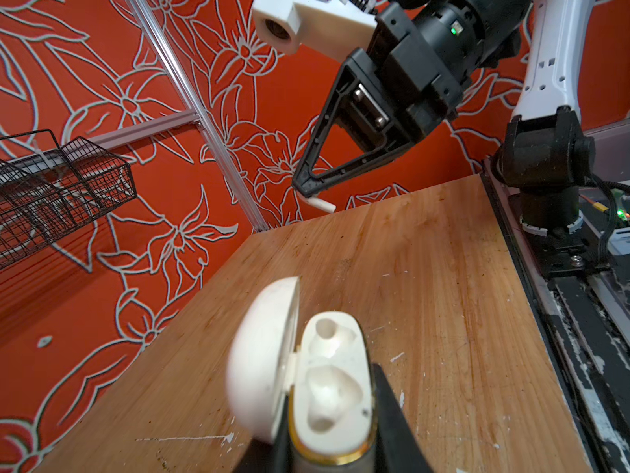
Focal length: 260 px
Q: Where along the depth axis is the point at (39, 87), counting from the camera?
a: 5.8 in b: 13.7 in c: 21.1 in d: 8.9 in
A: c: 21.1 in
Q: How far does the point at (600, 392) lie from the point of view of this shot?
a: 8.1 in b: 15.0 in c: 27.7 in
A: a: 8.1 in
Q: Assess if the point at (505, 455) is at a larger distance from the camera than the point at (358, 304).
a: No b: Yes
A: a: No
